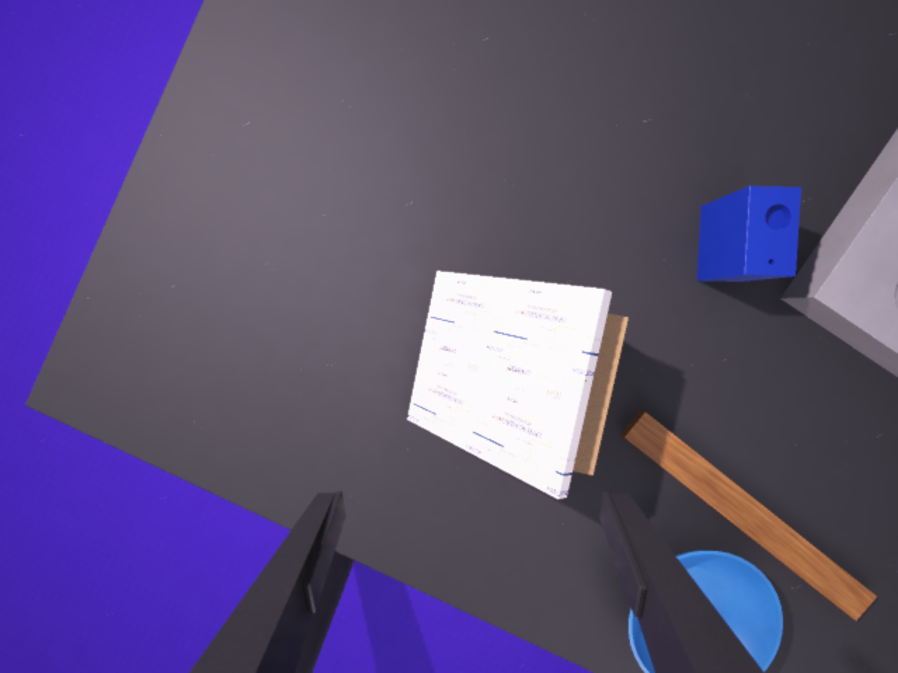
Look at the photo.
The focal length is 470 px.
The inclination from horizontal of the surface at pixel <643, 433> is 0 deg.
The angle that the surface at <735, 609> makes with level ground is 37 deg.
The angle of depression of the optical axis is 87 deg.
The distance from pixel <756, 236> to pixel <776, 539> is 28 centimeters.
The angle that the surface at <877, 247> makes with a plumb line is 90 deg.
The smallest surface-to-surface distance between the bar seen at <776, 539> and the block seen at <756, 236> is 13 centimeters.
